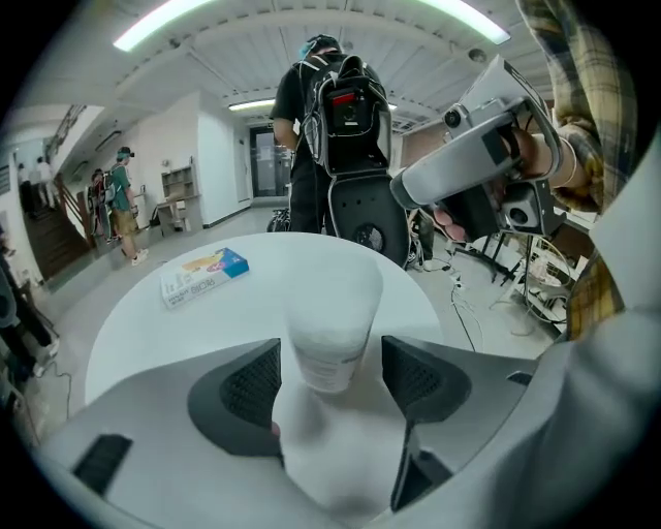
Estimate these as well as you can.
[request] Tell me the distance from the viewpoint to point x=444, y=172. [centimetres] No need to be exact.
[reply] About 7 centimetres from the camera.
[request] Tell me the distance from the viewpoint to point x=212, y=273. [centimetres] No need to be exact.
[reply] About 19 centimetres from the camera.
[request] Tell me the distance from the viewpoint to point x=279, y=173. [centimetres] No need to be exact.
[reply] About 394 centimetres from the camera.
